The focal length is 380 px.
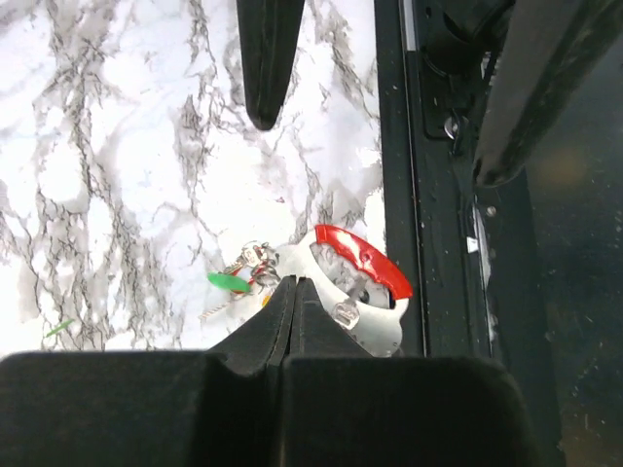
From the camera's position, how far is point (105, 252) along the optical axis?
1.234ft

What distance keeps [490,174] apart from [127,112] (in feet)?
1.38

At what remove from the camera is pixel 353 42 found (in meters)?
0.44

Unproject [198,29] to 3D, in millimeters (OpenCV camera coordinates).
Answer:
(-132, -237, 429)

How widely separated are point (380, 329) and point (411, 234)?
10.5cm

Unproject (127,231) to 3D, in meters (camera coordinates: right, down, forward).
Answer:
(-0.188, -0.007, 0.381)

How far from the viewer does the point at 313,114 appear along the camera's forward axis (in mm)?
417

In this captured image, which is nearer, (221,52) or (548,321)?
(548,321)

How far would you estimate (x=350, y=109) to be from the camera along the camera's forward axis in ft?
1.38

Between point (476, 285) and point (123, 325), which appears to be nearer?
point (123, 325)

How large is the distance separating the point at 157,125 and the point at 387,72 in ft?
0.87

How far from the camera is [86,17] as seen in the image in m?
0.42

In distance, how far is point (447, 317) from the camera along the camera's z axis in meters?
0.38

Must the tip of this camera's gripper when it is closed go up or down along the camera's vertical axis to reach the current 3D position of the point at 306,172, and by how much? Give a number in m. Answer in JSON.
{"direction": "up", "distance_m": 0.088}

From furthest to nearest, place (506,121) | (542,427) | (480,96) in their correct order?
(480,96), (542,427), (506,121)

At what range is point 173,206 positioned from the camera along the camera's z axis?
0.39 metres

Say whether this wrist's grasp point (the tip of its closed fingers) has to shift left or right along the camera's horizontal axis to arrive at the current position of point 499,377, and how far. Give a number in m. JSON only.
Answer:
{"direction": "right", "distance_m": 0.023}

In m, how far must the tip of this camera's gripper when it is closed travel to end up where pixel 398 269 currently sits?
0.25

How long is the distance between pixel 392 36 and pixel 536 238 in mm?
282

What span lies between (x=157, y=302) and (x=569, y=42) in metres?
0.38

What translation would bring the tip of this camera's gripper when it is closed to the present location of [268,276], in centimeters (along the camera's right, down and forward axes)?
(-3.9, 2.0, 23.1)

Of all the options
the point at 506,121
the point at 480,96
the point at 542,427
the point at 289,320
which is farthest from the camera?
the point at 480,96

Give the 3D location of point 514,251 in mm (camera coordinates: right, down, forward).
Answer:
(210, 14, 398)

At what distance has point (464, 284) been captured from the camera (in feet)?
1.28

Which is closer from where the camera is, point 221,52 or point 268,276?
point 268,276

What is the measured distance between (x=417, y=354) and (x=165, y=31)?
0.44 meters

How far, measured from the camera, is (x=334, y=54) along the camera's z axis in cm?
43.3
